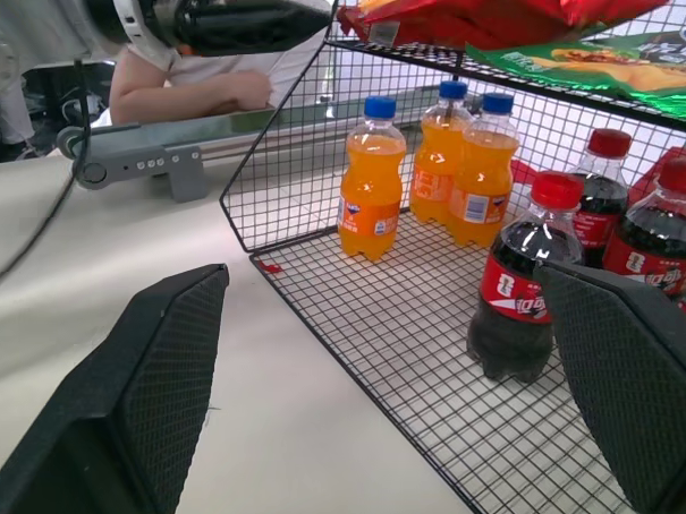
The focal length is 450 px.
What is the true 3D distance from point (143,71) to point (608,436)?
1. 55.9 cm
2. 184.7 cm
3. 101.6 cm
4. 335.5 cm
3. 101.6 cm
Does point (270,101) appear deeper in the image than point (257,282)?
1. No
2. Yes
2. Yes
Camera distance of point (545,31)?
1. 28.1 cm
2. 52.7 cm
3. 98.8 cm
1. 28.1 cm
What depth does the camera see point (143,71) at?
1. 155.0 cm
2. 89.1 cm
2. 89.1 cm
